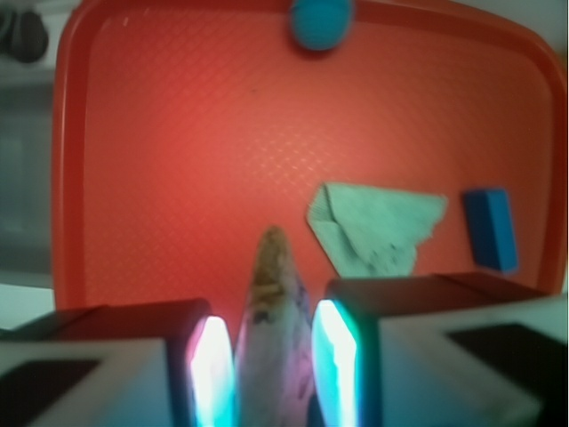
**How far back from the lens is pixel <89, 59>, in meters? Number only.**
0.202

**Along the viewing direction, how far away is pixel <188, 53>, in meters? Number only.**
0.204

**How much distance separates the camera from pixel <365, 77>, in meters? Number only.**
0.208

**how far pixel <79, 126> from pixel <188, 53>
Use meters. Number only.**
0.096

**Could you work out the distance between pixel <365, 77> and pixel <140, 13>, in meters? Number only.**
0.169

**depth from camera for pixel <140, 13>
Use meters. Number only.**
0.199

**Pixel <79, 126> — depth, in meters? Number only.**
0.206

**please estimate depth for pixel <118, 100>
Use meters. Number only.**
0.207

